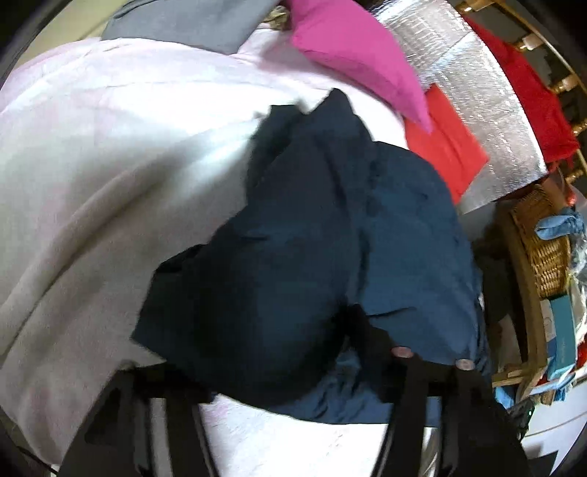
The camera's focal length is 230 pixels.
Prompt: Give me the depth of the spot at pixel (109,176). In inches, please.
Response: 4.3

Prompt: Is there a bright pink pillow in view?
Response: Yes

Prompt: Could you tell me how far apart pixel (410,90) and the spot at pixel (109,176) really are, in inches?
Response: 19.8

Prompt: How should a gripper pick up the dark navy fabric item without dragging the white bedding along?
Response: Pinch a raised fold and lift

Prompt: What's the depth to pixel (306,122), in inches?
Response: 6.5

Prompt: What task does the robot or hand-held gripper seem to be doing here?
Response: It seems to be handling a piece of dark clothing on a bed, perhaps to fold it or tidy it away.

